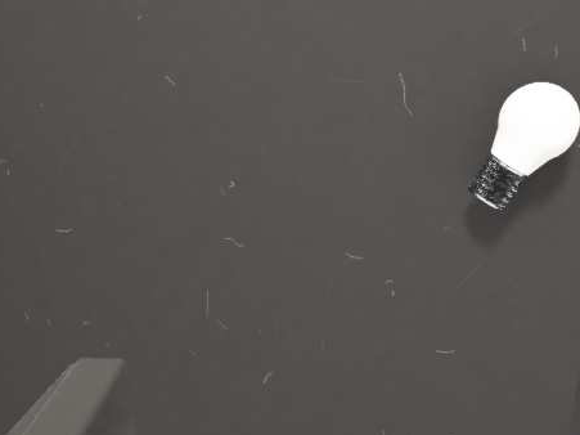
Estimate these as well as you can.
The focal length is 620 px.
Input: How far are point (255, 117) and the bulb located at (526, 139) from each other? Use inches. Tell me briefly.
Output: The bulb located at (526, 139) lies at a distance from point (255, 117) of about 6.8 inches.
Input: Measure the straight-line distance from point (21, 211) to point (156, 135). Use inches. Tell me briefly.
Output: Point (21, 211) and point (156, 135) are 4.9 inches apart.
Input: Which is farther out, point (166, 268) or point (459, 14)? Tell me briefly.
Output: Of the pair point (166, 268) and point (459, 14), the one farther out is point (166, 268).
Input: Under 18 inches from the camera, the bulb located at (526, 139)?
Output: yes
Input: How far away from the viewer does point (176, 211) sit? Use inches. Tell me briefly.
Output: The distance from the camera to point (176, 211) is 17.5 inches.
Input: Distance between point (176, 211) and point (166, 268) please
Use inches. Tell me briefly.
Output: Point (176, 211) and point (166, 268) are 1.8 inches apart.
